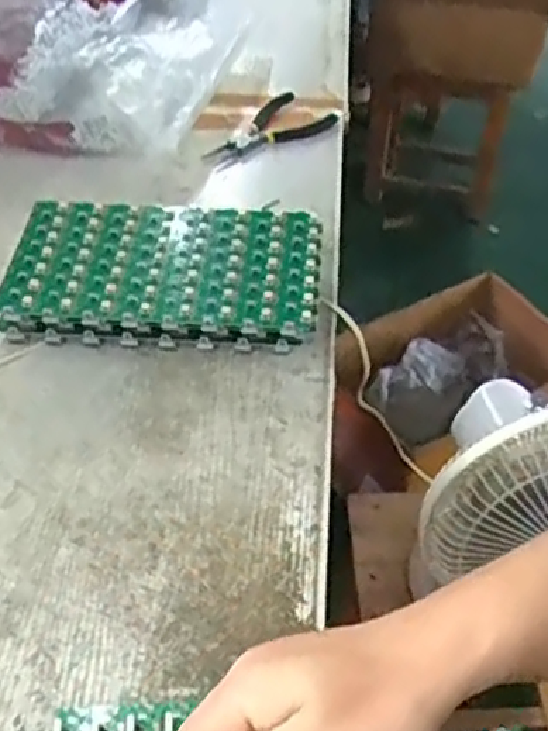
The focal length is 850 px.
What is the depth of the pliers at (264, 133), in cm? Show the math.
Edges: (202, 157), (341, 113)
Real span across the line of sight ≈ 15.3 cm
Span in pixels = √((341 - 202)² + (157 - 113)²) = 146 px
Depth = focal length · real span / span in pixels = 850 · 15.3 / 146 = 89.1 cm
